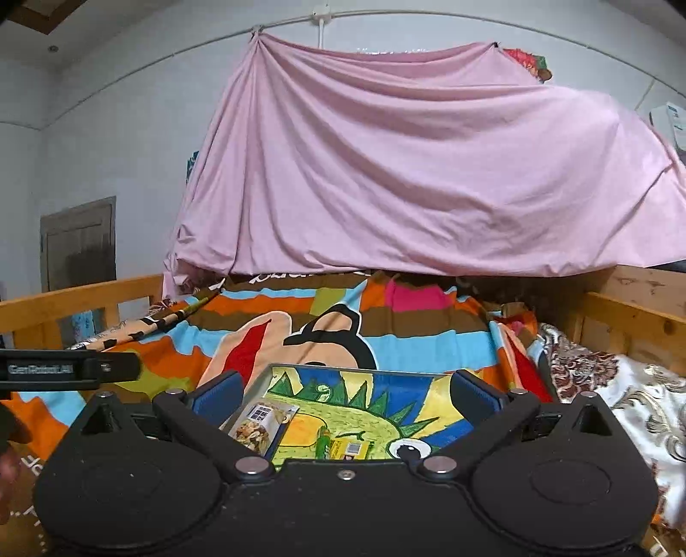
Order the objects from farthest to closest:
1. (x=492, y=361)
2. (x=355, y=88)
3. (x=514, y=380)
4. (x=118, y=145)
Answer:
(x=118, y=145)
(x=355, y=88)
(x=492, y=361)
(x=514, y=380)

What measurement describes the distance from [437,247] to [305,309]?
0.317 metres

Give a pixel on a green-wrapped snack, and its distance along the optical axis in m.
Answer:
(324, 444), 0.389 m

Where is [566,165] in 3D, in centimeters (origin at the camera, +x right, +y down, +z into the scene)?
(48.4, -28.8, 54.2)

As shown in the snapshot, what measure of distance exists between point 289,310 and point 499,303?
1.659ft

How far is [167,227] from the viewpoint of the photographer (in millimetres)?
1175

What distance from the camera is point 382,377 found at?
50.7cm

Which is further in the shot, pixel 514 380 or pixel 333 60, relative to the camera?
pixel 333 60

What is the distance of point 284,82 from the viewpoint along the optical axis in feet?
2.948

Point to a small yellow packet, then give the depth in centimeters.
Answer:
(350, 448), 37.4 centimeters

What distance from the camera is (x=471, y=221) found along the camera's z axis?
2.123 feet

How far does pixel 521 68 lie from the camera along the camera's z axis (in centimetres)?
82.2

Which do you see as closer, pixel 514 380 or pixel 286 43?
pixel 514 380

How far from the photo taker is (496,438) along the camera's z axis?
0.210 feet

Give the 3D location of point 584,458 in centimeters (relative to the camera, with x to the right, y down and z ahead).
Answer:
(5.1, 3.5, 4.8)

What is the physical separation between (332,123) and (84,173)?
147.4 cm

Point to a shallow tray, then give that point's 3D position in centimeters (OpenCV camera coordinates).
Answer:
[386,379], at (6.3, 13.6, 50.5)

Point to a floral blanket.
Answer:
(622,386)

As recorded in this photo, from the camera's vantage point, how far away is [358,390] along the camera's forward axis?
0.498 metres

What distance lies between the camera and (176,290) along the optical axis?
0.824m

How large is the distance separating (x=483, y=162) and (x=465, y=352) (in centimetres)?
42.7

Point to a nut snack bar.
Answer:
(257, 429)
